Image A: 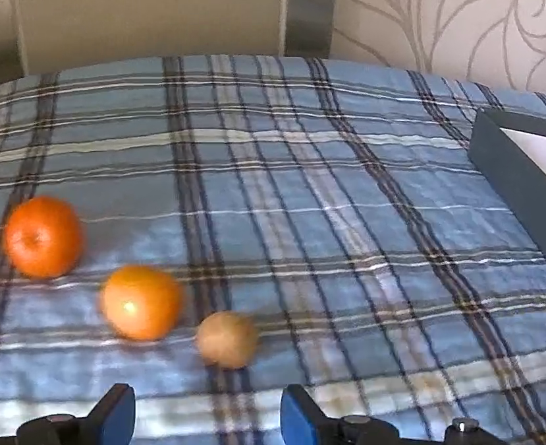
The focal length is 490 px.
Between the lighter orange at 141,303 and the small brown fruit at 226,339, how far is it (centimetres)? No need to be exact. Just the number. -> 4
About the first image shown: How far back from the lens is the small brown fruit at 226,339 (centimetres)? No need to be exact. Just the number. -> 18
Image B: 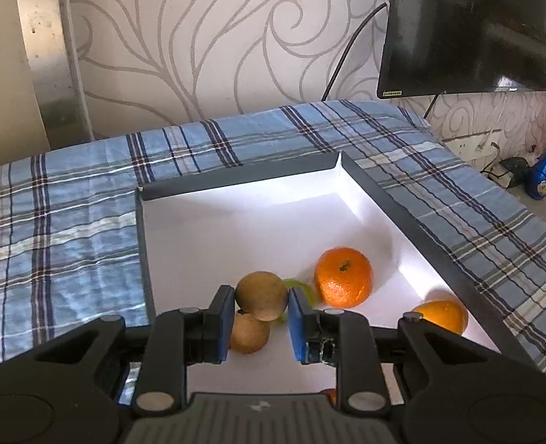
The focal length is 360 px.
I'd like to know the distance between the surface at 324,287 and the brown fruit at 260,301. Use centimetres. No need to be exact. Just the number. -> 7
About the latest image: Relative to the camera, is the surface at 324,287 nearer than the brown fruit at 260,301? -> No.
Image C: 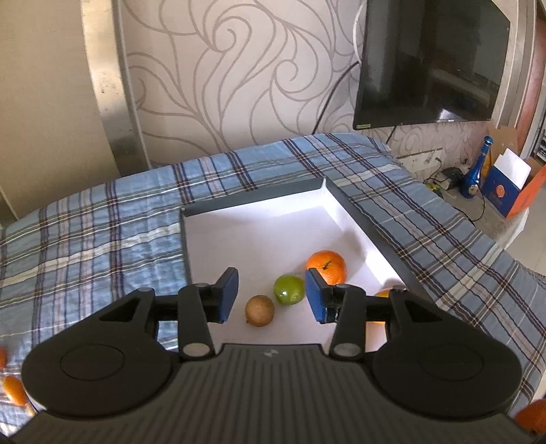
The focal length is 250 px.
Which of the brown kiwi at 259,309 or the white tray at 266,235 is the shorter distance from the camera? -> brown kiwi
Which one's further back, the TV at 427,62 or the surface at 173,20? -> TV at 427,62
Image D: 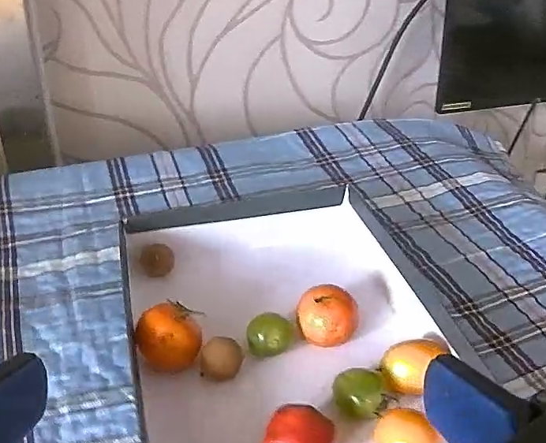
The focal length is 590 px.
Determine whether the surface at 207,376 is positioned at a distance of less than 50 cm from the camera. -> Yes.
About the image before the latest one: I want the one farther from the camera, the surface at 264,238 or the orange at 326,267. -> surface at 264,238
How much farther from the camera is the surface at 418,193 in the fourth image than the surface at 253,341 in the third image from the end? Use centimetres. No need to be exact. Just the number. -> 32
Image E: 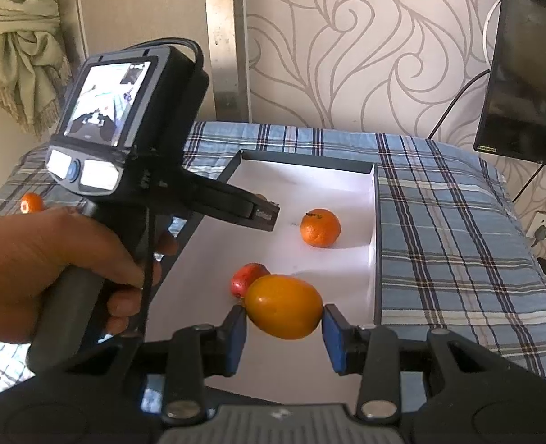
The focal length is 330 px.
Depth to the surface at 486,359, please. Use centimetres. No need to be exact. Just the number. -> 6
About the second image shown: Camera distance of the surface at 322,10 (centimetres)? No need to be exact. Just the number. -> 49
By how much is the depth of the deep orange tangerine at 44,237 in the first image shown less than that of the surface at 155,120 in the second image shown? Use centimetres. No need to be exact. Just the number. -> 29
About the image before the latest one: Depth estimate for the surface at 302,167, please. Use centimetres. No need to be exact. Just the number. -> 53
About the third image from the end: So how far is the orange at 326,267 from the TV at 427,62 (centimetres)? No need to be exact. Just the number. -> 62
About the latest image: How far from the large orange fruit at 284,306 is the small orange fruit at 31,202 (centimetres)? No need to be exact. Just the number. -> 42
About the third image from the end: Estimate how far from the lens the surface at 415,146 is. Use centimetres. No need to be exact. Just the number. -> 80
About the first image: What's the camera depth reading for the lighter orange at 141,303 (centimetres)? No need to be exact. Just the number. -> 19
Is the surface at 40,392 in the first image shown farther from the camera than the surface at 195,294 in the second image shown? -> No.
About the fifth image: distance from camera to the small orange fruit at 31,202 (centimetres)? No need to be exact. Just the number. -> 37
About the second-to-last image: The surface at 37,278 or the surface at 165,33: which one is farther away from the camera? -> surface at 165,33
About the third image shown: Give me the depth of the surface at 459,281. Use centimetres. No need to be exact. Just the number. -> 22
